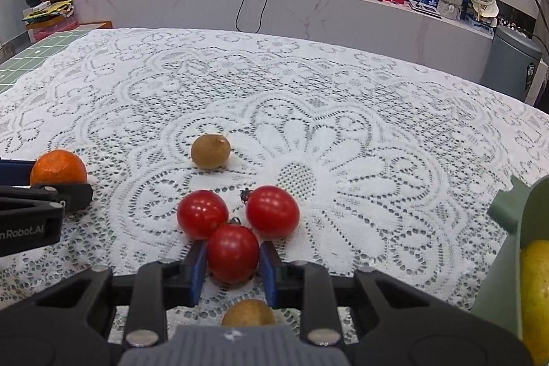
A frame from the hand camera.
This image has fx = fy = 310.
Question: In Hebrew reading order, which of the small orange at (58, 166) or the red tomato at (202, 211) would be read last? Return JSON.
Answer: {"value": "the small orange"}

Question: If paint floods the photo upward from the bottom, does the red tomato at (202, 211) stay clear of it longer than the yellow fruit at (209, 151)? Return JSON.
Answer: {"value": "no"}

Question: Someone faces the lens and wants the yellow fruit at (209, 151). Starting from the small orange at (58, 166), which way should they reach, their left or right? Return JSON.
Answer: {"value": "left"}

